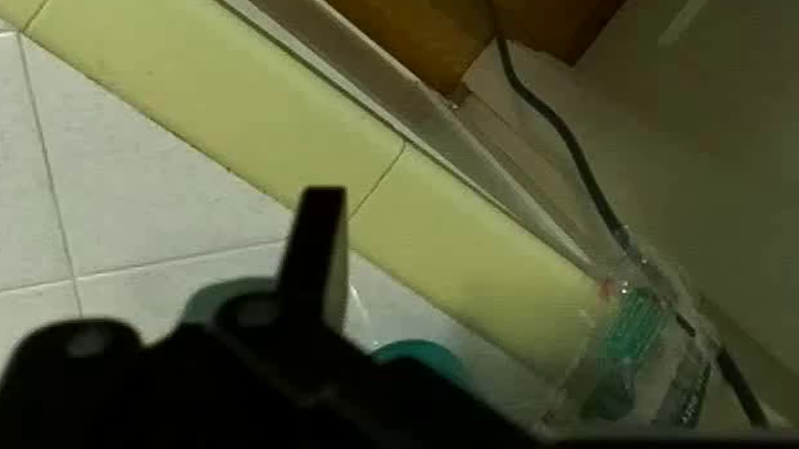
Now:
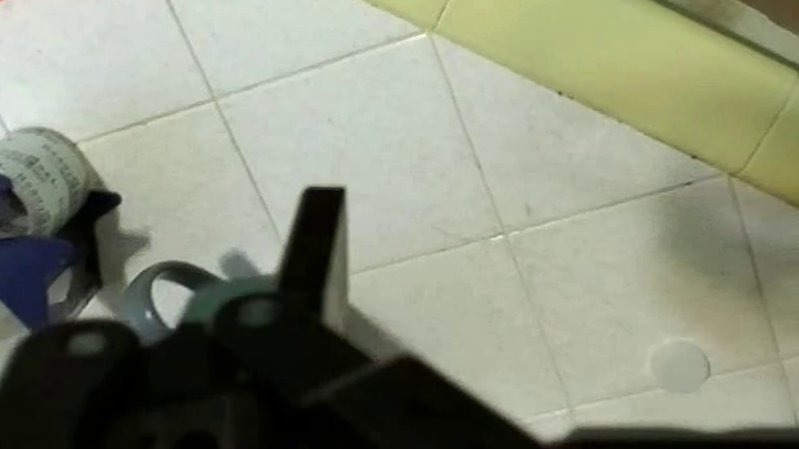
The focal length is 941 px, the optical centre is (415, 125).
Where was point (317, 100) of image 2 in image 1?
out of view
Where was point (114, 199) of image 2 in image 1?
out of view
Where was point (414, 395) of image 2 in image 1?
on the gripper
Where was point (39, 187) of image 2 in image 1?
out of view
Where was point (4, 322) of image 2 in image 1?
out of view
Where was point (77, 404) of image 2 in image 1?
on the gripper
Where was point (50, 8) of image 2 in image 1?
out of view
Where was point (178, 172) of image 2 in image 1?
out of view
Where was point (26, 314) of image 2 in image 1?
out of view
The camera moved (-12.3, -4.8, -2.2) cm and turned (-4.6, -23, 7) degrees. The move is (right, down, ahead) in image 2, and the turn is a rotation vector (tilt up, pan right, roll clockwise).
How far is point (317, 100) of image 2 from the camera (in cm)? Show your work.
In image 1: out of view, so can't triangulate
Estimated depth ≈ 43.9 cm
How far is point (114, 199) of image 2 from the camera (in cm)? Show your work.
In image 1: out of view, so can't triangulate
Estimated depth ≈ 47.0 cm
